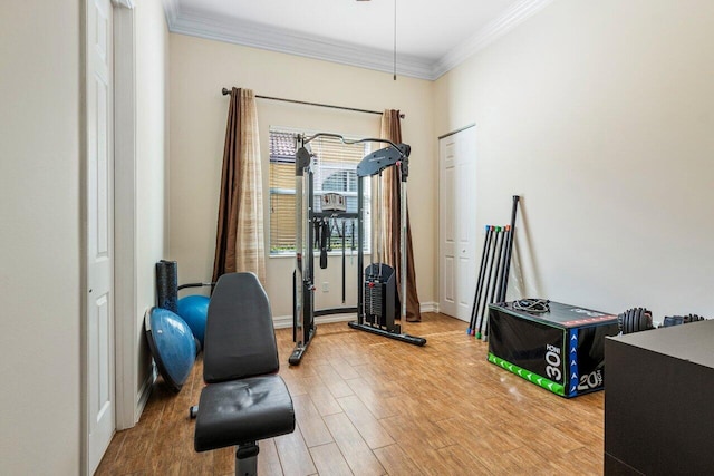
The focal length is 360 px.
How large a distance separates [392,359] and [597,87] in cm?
273

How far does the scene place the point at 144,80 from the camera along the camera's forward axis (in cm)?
244

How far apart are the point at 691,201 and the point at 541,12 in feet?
6.91

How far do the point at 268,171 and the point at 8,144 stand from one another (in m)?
3.20

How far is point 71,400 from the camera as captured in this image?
136 cm

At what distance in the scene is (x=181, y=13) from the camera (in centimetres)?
362

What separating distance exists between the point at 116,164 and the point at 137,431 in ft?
4.95

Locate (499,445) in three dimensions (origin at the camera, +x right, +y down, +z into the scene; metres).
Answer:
(0.74, 1.08, 1.88)

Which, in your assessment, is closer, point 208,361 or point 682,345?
point 682,345

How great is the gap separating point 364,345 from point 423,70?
141 inches

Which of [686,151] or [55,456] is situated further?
[686,151]

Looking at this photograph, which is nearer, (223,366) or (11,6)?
(11,6)

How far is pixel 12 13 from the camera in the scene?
37.6 inches

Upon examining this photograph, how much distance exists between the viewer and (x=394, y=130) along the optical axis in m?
4.54

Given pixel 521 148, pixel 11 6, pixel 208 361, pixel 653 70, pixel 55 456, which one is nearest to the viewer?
pixel 11 6

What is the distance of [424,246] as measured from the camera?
4.86 m

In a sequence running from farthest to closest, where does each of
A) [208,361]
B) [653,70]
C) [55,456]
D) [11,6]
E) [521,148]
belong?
[521,148], [653,70], [208,361], [55,456], [11,6]

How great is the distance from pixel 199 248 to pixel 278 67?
220 centimetres

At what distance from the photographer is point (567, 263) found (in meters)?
3.07

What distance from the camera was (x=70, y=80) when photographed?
1348 millimetres

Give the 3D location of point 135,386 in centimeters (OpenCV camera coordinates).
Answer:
(-129, 86, 210)

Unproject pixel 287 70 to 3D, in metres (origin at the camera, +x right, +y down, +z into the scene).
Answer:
(-0.80, -1.91, 4.13)

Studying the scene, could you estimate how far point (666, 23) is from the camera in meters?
2.37
